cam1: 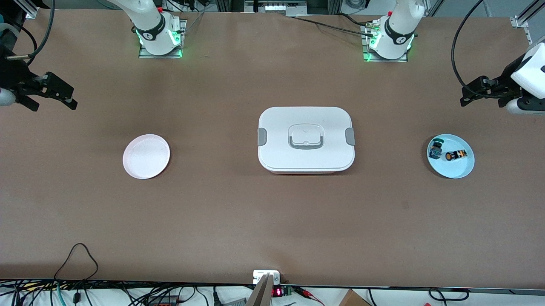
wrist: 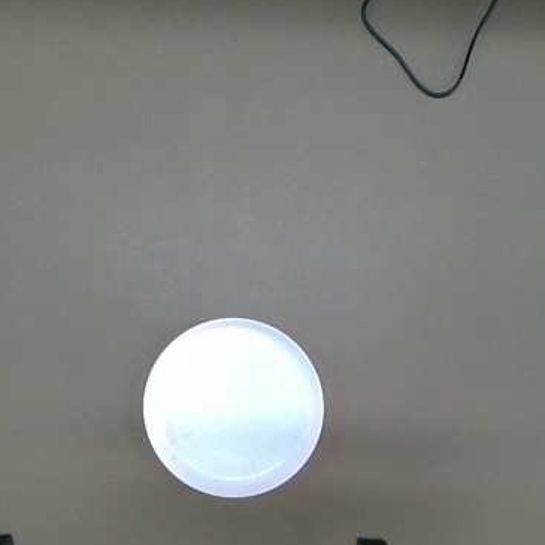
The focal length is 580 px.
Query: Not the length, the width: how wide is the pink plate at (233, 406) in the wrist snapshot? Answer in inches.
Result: 7.4 inches
